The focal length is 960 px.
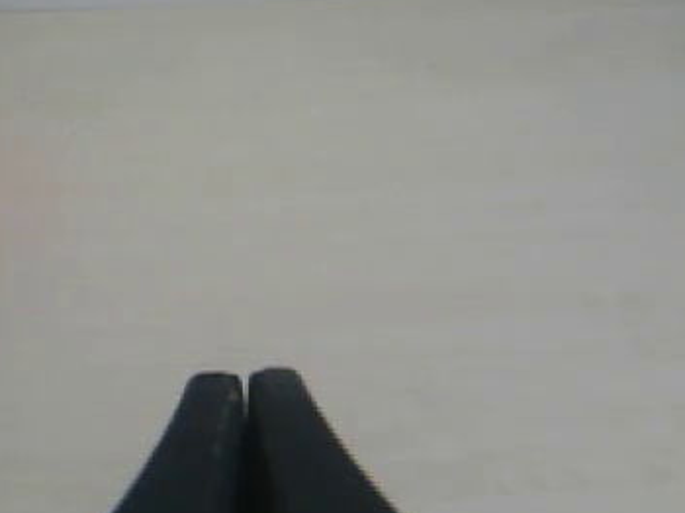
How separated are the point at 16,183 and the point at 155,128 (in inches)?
3.45

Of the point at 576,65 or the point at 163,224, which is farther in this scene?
the point at 576,65

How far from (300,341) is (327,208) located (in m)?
0.096

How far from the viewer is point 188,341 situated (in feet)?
1.298

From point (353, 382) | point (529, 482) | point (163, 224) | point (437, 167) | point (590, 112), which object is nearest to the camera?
point (529, 482)

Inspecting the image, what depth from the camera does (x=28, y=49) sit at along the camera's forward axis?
1.974ft

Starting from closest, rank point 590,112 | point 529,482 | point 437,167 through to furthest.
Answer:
point 529,482
point 437,167
point 590,112

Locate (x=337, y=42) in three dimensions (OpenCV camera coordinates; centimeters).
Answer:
(-0.3, -14.0, 62.7)

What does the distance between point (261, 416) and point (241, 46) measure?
21.30 inches

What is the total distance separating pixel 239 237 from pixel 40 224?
0.097 metres

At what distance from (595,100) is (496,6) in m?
0.140

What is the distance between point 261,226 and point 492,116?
0.557 ft

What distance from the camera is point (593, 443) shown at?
1.213 ft

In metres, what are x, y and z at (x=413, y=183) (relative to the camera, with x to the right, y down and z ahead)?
(0.036, -0.038, 0.499)

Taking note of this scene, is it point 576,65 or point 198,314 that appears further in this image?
point 576,65

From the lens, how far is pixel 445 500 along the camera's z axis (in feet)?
1.133

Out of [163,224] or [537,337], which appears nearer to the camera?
[537,337]

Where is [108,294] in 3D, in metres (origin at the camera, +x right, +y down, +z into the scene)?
(-0.102, 0.017, 0.415)

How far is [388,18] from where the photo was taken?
0.661 meters

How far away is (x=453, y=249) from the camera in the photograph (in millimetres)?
456

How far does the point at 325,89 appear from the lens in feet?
1.885

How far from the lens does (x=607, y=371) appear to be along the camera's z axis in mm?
400

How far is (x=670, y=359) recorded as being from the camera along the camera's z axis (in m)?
0.407
